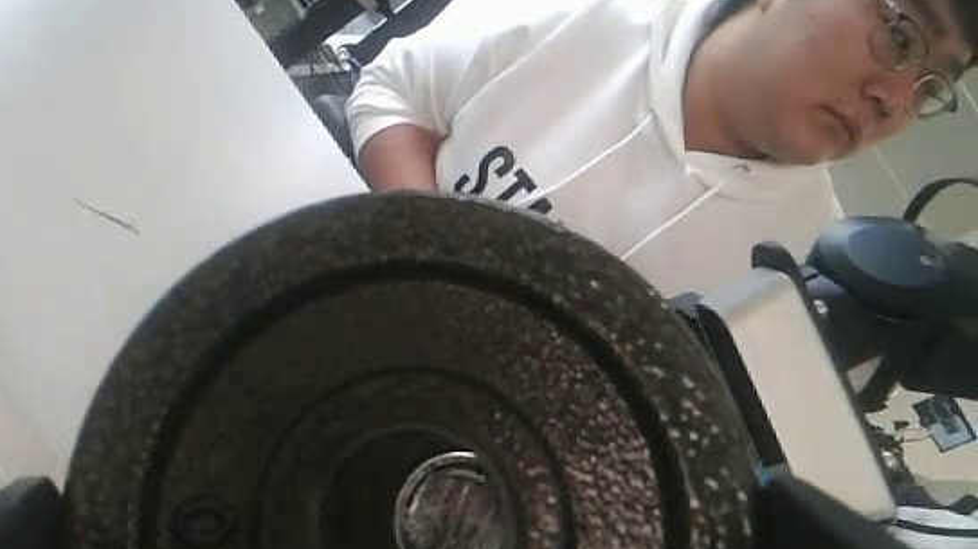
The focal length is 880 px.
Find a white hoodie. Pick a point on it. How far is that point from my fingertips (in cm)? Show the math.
Where the fingertips would meet: at (410, 537), depth: about 12.0 cm
White hoodie: at (548, 76), depth: about 86.0 cm
Ahead = object depth - fingertip depth = 86.0 - 12.0 = 74.0 cm
Right of the fingertips: about 14.3 cm
Down from the fingertips: about -25.0 cm
Straight-line distance = sqrt(ahead^2 + right^2 + down^2) = sqrt(74.0^2 + 14.3^2 + (-25.0)^2) = 79.4 cm
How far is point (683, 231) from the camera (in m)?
0.789
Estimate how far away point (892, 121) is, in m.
0.653
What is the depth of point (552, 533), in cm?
10.8
